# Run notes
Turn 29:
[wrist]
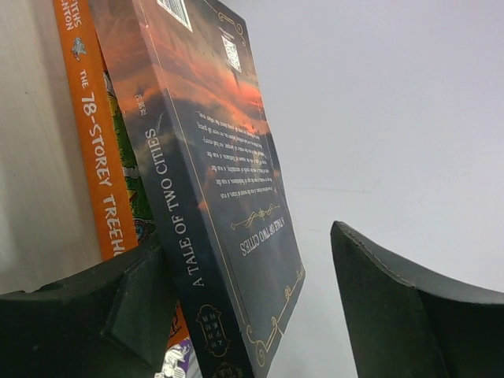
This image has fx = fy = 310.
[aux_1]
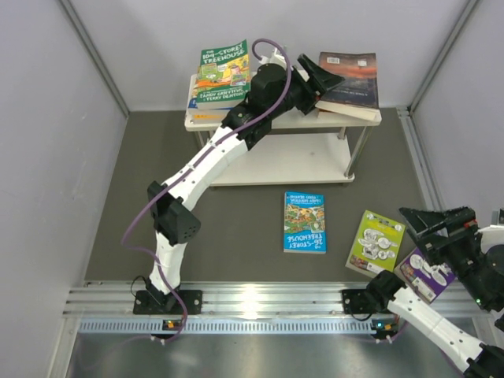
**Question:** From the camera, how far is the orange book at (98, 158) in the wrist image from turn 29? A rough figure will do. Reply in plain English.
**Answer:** It's about 13 cm away.

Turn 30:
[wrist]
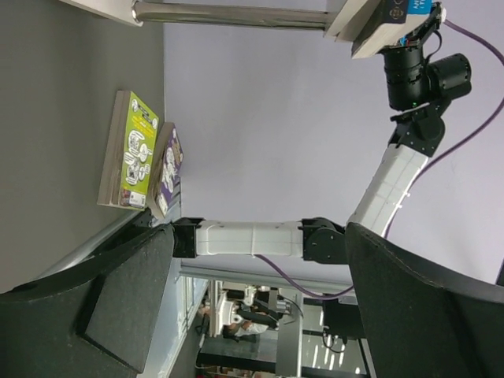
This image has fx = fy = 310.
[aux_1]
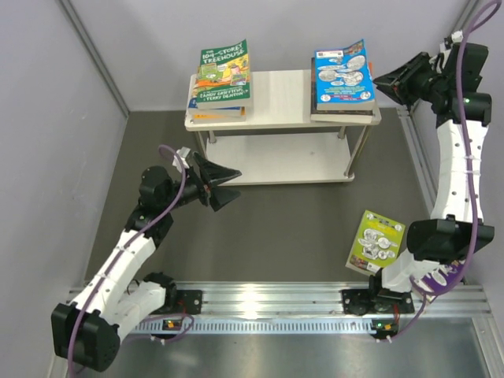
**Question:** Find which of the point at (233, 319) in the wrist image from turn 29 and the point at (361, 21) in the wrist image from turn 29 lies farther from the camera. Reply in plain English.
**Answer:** My answer is the point at (361, 21) in the wrist image from turn 29.

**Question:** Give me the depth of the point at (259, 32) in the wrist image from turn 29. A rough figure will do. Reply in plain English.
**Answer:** 56 cm from the camera.

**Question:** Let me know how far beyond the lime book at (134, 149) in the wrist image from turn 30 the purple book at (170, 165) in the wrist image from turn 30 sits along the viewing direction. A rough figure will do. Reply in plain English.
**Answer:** The purple book at (170, 165) in the wrist image from turn 30 sits 19 cm further back.

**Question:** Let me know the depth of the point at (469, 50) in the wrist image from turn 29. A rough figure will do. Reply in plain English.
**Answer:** 47 cm or so.

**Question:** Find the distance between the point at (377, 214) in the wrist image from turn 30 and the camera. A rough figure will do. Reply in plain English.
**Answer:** Close to 53 cm.

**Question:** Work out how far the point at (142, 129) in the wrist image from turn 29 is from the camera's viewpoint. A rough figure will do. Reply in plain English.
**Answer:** 11 cm or so.

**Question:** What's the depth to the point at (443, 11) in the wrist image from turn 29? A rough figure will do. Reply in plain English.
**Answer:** Maybe 47 cm.

